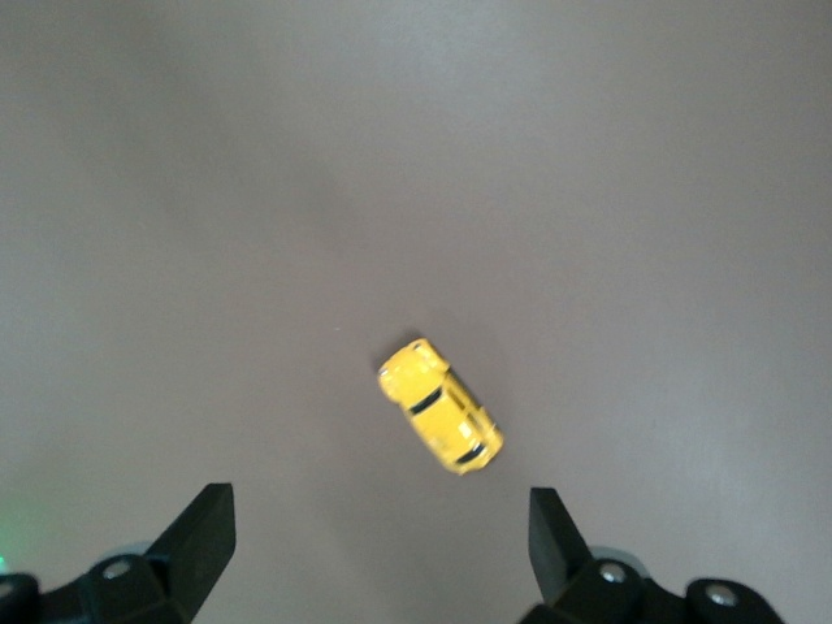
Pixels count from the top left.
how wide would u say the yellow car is Around 4.5 cm across.
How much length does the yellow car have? My estimate is 10.2 cm.
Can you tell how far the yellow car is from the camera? Somewhere near 35.1 cm.
